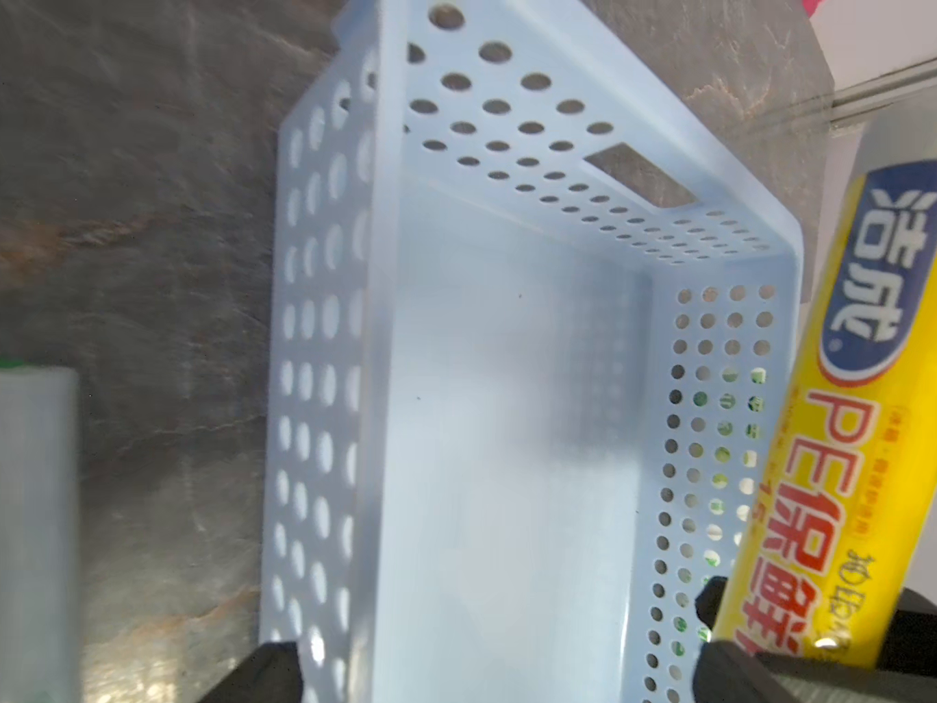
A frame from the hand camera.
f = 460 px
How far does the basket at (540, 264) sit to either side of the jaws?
Best guess: 1.0 in right.
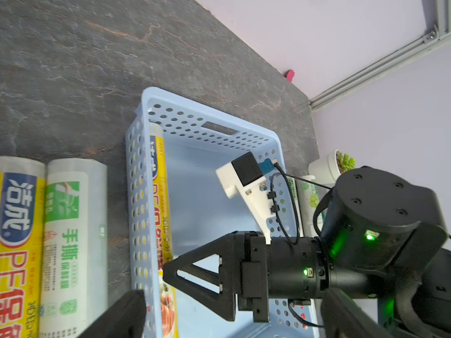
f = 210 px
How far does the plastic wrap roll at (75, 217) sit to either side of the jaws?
Best guess: 5.2 in left.
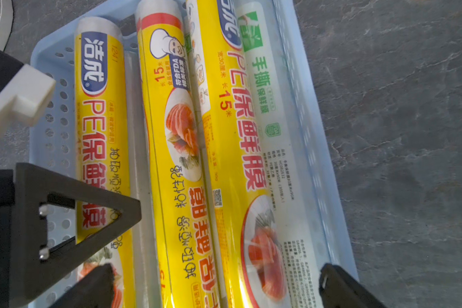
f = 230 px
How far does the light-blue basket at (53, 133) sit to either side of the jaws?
Best guess: 6.8 in left.
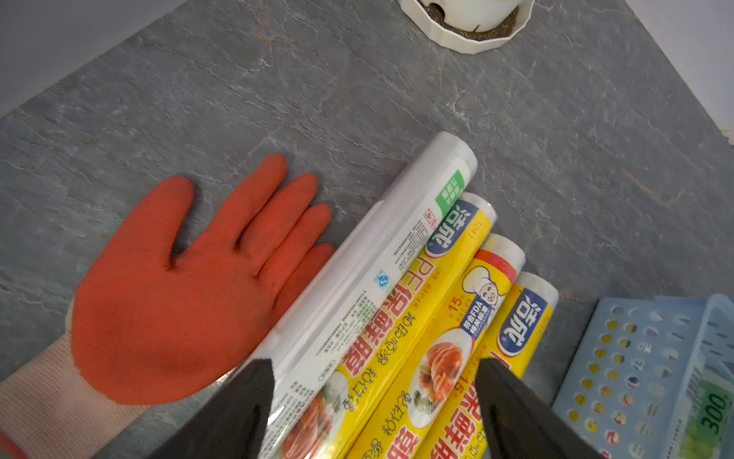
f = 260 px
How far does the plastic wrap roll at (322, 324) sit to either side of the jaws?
Best guess: 1.2 in left.
